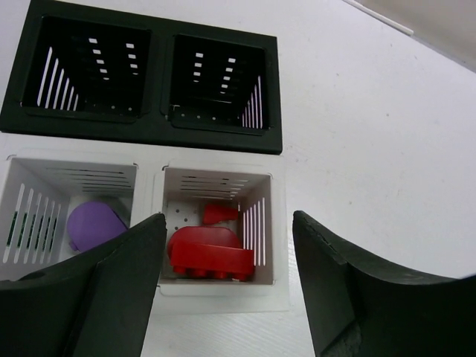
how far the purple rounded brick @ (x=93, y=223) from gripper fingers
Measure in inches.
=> 5.9 in
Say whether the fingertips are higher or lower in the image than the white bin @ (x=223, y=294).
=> higher
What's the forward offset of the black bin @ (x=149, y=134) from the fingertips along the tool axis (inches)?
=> 2.9 in
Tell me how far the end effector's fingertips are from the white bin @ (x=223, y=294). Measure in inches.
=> 2.4 in
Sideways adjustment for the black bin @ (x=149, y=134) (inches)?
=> 2.2 in to the left
